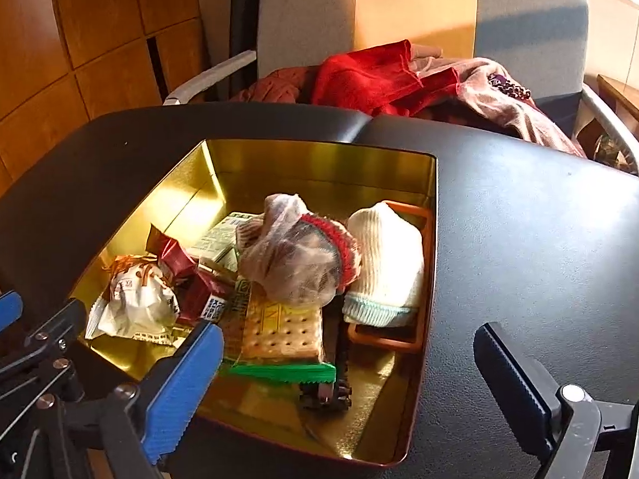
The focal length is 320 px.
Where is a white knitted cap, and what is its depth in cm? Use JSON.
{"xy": [385, 273], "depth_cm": 18.7}
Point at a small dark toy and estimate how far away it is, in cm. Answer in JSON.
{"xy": [327, 393], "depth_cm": 15.7}
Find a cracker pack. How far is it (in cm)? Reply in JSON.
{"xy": [281, 330], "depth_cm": 17.9}
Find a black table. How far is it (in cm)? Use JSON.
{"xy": [583, 262], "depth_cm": 27.2}
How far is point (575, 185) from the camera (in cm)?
36.6
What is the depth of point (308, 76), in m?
0.80
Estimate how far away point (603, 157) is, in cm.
96.9
